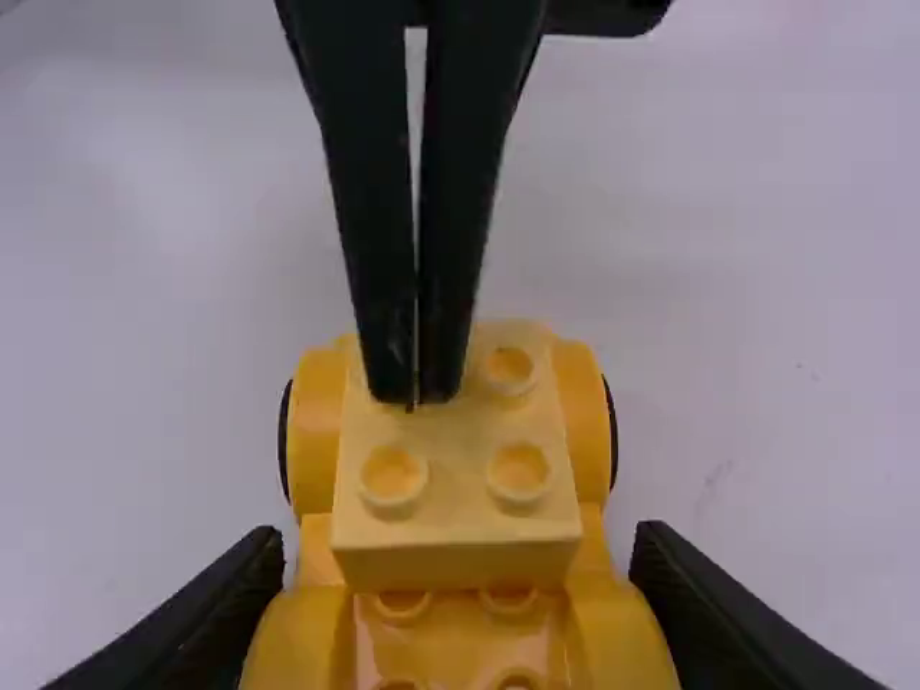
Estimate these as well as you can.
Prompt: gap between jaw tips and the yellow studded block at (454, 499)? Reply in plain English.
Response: The Euclidean distance from the gripper fingertips to the yellow studded block at (454, 499) is 25 mm.

